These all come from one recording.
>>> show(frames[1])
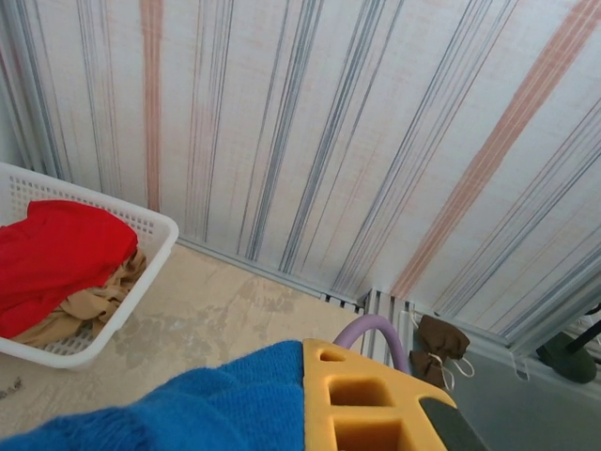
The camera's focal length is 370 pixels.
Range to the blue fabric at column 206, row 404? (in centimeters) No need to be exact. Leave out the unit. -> 6
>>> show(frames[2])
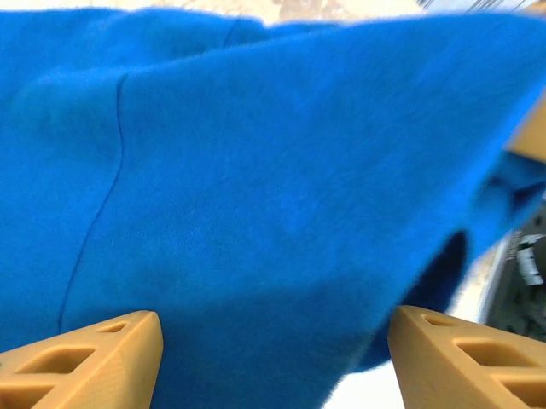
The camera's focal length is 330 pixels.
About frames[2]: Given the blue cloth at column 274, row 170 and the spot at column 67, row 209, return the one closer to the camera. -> blue cloth at column 274, row 170
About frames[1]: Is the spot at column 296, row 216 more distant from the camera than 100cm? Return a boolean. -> False
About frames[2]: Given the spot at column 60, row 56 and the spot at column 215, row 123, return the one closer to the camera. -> spot at column 215, row 123
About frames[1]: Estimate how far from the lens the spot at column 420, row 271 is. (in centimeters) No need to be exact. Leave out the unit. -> 67
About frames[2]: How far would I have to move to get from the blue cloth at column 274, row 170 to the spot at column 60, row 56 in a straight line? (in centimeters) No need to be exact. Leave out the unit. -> 12
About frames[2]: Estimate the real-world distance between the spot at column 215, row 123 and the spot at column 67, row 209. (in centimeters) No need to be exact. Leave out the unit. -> 6
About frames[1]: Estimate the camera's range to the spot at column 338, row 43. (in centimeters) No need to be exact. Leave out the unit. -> 48
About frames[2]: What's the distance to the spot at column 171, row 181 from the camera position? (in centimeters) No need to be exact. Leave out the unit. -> 9
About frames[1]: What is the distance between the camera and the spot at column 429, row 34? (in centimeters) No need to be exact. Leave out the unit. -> 45
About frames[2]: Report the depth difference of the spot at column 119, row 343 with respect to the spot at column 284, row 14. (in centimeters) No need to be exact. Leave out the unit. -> -27
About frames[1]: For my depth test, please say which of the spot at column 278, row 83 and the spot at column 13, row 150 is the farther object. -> spot at column 13, row 150
